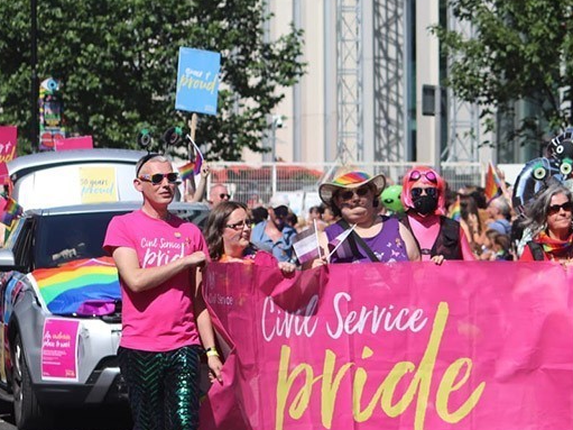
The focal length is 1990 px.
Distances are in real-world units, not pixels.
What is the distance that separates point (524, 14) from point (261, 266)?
2115 centimetres

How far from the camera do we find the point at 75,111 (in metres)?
41.9

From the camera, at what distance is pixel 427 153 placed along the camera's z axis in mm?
58479

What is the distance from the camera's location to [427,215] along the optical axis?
1137 centimetres

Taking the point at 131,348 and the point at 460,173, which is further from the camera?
the point at 460,173

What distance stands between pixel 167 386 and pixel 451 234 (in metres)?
2.75

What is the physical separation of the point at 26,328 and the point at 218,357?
16.3ft

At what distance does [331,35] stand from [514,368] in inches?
2109

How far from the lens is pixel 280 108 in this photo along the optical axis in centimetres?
6877

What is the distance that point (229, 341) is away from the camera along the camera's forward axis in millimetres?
9690

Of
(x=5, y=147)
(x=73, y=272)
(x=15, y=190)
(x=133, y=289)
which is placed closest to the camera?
(x=133, y=289)

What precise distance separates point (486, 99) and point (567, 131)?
19.7 metres

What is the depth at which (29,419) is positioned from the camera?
1428 cm

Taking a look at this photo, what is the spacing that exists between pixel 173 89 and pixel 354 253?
32141 millimetres

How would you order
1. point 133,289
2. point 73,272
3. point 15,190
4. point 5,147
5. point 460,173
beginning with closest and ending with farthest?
1. point 133,289
2. point 73,272
3. point 15,190
4. point 5,147
5. point 460,173

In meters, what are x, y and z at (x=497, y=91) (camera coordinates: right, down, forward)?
(3.36, -1.97, 31.71)

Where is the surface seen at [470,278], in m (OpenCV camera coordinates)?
(0.94, 0.33, 10.20)

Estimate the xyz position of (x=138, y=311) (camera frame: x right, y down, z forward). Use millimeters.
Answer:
(-679, 443, 9167)

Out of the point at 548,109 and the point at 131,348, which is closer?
the point at 131,348

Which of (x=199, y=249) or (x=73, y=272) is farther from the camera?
(x=73, y=272)

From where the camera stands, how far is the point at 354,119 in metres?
60.7

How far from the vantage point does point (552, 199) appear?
1023 cm

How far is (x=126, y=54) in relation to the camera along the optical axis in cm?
4140
